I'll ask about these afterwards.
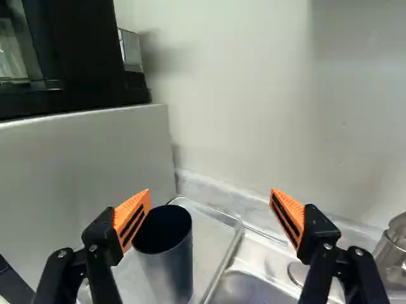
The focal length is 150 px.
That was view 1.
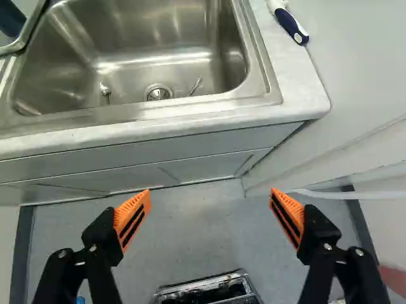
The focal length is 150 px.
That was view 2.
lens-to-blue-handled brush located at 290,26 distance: 0.342 meters
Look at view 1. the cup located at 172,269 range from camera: 0.212 meters
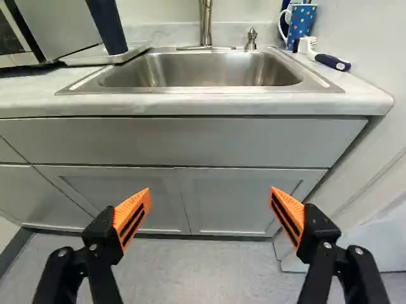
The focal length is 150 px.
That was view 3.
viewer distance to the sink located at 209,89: 0.324 meters
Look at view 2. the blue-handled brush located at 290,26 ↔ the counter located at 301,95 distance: 0.181 meters
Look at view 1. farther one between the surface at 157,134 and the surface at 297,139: The surface at 157,134
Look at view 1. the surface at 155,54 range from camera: 0.434 meters
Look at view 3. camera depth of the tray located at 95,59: 0.489 meters
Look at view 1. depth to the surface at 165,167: 0.434 meters
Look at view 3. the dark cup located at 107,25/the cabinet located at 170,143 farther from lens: The dark cup
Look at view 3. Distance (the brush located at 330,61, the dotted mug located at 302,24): 0.257 meters
